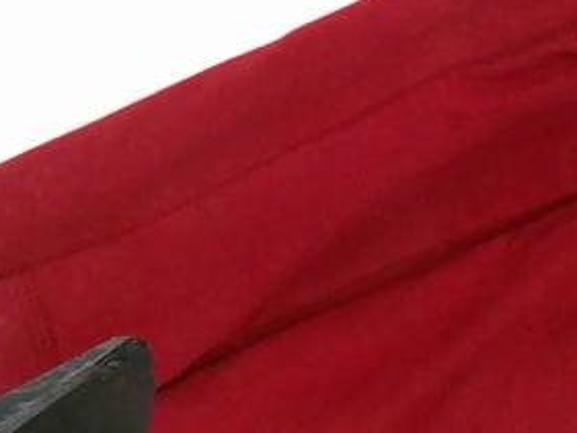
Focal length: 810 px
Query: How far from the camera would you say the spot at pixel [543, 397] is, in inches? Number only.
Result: 10.2
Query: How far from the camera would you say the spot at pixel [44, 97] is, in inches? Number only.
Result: 11.6
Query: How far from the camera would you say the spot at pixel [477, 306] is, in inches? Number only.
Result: 10.2
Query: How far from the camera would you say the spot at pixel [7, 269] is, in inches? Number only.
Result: 11.6
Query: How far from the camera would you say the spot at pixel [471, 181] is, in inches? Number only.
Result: 10.0
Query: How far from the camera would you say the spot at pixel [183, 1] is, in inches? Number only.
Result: 11.0
